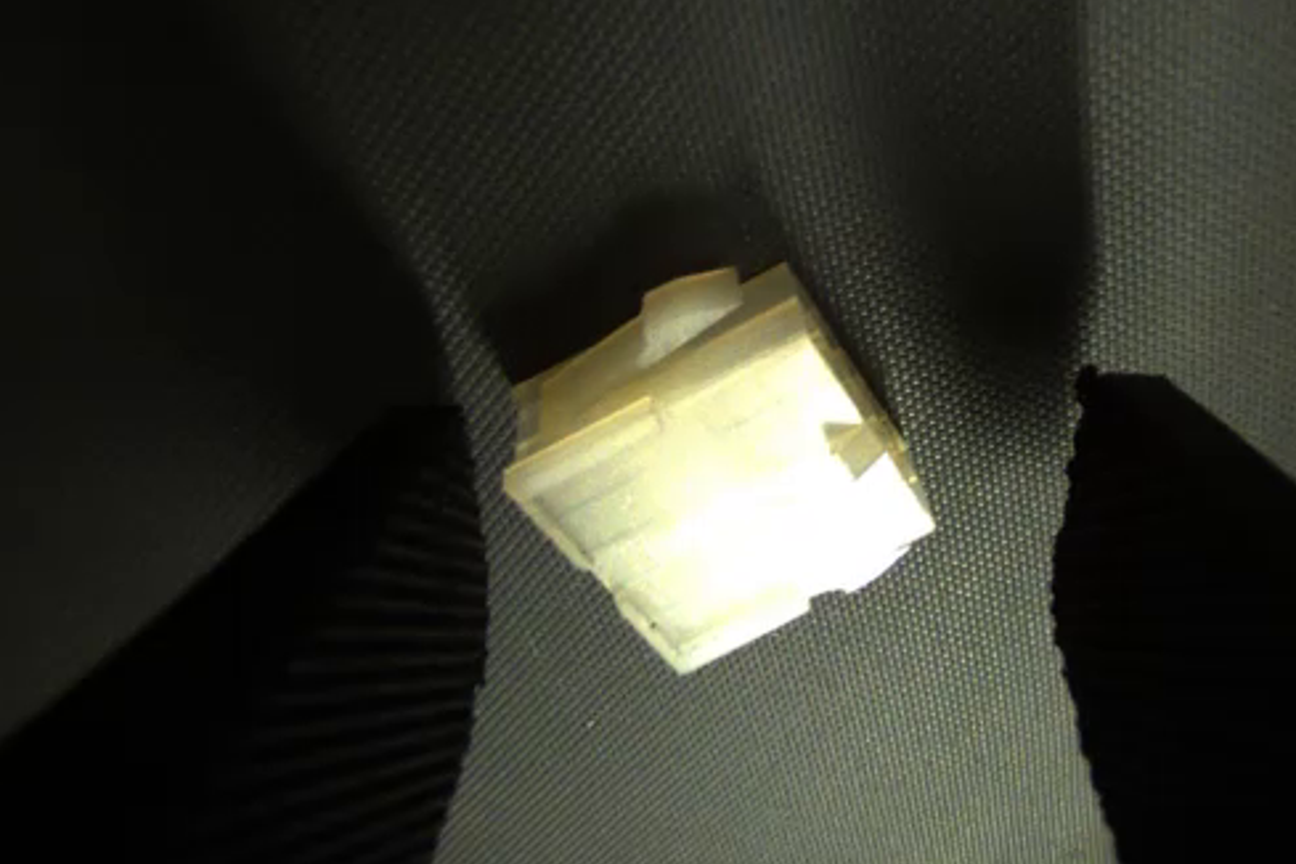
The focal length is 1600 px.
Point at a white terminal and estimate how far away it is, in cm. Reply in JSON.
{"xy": [711, 459], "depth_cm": 12.5}
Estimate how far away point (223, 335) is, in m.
0.124
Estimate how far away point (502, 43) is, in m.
0.114
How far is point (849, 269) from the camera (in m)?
0.128
